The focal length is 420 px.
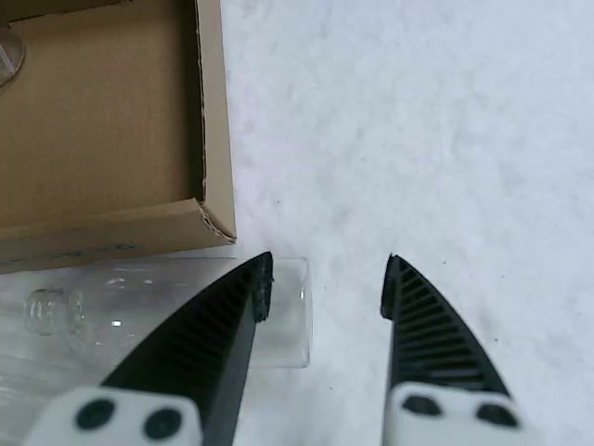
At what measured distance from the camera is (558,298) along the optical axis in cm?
17.5

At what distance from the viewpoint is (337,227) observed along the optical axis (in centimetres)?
19.2

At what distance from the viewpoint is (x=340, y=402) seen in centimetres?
16.9

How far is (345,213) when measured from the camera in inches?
7.63

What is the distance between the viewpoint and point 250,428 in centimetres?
16.9

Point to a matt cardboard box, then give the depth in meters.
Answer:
(214, 140), 0.169 meters

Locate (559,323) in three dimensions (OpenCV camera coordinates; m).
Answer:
(0.103, 0.041, 0.172)

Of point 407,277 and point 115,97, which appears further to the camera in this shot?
point 115,97

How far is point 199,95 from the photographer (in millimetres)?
219

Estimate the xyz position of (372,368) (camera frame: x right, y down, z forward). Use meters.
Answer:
(0.027, 0.060, 0.172)

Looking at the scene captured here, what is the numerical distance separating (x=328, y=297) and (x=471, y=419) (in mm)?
109

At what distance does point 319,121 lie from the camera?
21.0 cm

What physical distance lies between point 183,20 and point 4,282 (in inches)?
6.41

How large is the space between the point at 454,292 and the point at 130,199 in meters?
0.156

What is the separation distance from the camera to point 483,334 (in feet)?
0.568

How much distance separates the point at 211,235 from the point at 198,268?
27 millimetres

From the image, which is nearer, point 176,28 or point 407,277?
point 407,277
